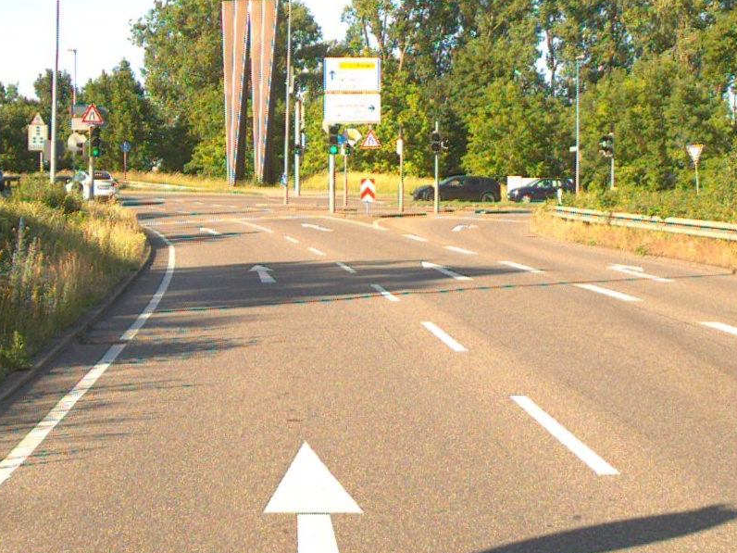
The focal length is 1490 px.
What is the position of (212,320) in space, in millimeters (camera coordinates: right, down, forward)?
(-1761, 470, 16829)

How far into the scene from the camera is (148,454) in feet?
27.8

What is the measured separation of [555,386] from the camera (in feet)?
36.9

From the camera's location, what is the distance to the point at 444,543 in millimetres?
6470

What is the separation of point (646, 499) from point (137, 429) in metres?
3.51

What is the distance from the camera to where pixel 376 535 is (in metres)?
6.54

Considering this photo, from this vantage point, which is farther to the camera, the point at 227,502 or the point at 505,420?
the point at 505,420

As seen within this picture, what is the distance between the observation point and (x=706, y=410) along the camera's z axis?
33.5 ft

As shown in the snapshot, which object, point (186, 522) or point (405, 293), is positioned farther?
point (405, 293)

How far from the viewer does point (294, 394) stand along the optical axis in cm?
1089

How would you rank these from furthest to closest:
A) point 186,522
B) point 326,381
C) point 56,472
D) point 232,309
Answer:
point 232,309 > point 326,381 > point 56,472 > point 186,522

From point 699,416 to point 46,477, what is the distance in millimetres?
4428

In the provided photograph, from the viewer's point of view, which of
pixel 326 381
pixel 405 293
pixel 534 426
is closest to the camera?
pixel 534 426

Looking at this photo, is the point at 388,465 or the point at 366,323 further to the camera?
the point at 366,323

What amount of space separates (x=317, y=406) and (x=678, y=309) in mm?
8589

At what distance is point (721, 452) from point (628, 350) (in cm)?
496

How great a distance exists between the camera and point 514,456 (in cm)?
839

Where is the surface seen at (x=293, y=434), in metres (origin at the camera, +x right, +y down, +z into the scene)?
(-0.46, 0.92, 9.16)

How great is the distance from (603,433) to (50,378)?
4.66 meters

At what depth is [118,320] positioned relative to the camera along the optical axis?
16.8 meters

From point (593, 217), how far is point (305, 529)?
103 feet

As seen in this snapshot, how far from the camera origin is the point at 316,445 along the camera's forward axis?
8.81 metres

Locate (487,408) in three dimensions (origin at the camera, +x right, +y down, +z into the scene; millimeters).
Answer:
(806, 849, 10233)
